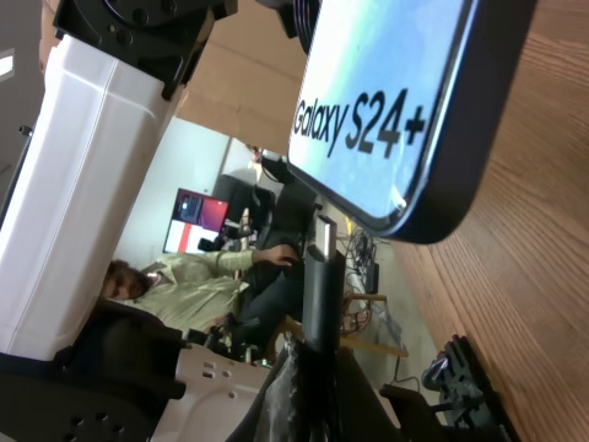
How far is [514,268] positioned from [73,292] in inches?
17.85

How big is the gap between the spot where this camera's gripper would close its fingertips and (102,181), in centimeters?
18.2

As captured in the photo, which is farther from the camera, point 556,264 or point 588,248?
point 556,264

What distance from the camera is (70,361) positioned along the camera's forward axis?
0.26m

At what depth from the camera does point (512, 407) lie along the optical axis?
416mm

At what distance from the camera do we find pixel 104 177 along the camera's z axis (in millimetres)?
226

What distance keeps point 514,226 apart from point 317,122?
484 mm

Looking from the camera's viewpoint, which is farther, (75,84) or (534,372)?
(534,372)

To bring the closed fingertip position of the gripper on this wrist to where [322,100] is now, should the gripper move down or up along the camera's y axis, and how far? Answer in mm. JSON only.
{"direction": "up", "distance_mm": 59}

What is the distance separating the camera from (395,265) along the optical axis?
8.013ft

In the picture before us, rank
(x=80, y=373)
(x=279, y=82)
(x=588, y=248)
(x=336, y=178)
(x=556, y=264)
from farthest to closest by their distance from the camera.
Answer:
1. (x=279, y=82)
2. (x=556, y=264)
3. (x=588, y=248)
4. (x=80, y=373)
5. (x=336, y=178)

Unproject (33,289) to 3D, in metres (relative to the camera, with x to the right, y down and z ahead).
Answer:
(-0.147, 0.039, 0.238)

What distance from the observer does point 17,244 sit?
231 mm

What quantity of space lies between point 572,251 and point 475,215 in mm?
172

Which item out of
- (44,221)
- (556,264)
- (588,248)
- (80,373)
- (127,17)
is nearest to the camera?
(127,17)

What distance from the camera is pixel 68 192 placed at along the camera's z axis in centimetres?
22.5

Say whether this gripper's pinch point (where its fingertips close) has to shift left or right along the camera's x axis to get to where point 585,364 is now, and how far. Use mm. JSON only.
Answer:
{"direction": "right", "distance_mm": 266}

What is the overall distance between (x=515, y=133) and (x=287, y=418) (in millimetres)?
573

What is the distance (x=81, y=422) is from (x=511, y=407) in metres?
0.41

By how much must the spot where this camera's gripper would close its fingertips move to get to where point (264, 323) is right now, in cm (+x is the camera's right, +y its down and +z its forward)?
(-13.1, 40.7, 164.0)

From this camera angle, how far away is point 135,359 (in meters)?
0.27

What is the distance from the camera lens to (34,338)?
0.25m

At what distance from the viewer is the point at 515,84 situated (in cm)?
54.4

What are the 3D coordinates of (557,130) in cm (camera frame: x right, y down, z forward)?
(31.9, -10.9, 45.2)

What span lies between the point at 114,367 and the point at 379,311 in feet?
7.83

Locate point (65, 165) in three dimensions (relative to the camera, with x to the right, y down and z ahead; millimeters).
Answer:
(-121, -30, 221)
